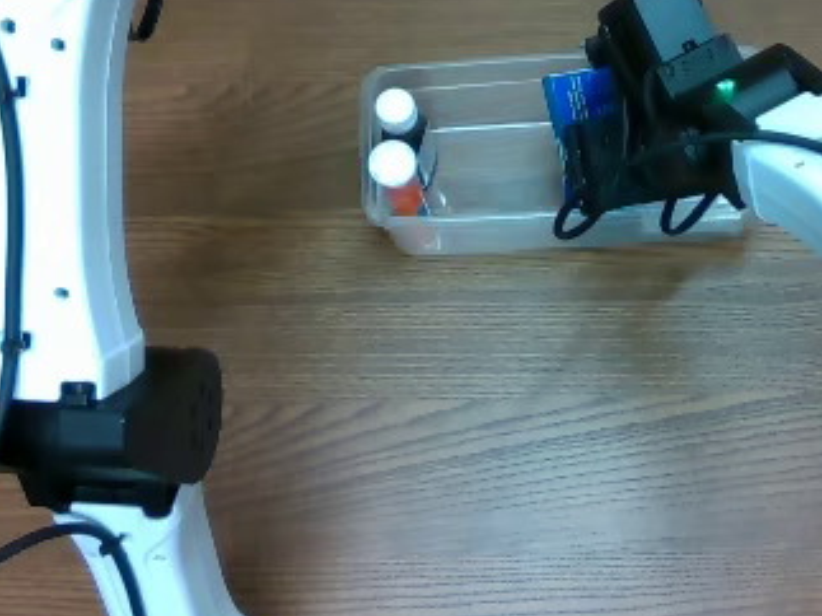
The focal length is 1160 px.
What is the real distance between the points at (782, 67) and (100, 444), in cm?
39.0
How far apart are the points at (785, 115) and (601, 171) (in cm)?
20.9
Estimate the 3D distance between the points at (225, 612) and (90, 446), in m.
0.257
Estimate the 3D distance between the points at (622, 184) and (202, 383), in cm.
35.2
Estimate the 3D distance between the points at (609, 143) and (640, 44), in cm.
10.9
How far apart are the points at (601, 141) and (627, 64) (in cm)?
8.9
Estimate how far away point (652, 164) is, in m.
0.751
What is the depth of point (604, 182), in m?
0.789
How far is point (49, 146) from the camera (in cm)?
42.9
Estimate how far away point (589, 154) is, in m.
0.787
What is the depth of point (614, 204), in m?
0.789
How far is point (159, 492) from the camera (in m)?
0.521
